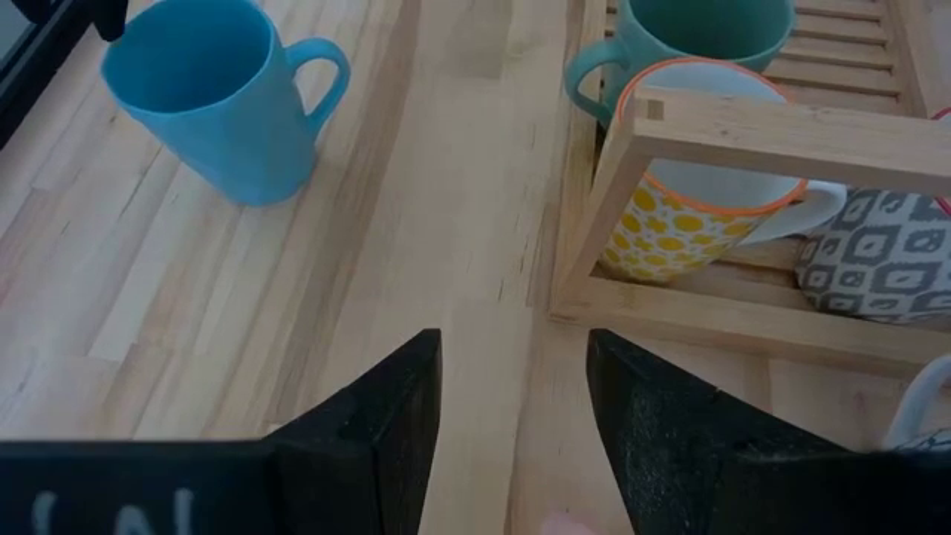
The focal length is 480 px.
In the photo, the yellow-dotted mug located at (705, 208) is found to the right of the gripper.
For the fingertips to be even with the yellow-dotted mug located at (705, 208), the arm must advance 9 cm.
Of the handle located at (315, 49) and the blue mug located at (199, 66), the one with less distance to the fingertips is the handle.
Aiming the end effector at the yellow-dotted mug located at (705, 208) requires, in the camera image, a move up.
